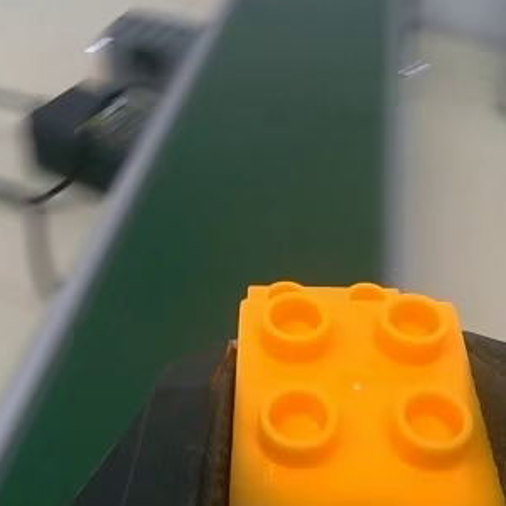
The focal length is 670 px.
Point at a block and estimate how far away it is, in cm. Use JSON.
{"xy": [366, 483], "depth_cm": 7.3}
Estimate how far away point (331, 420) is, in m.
0.076
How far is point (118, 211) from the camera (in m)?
0.233
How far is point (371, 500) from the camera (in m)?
0.071
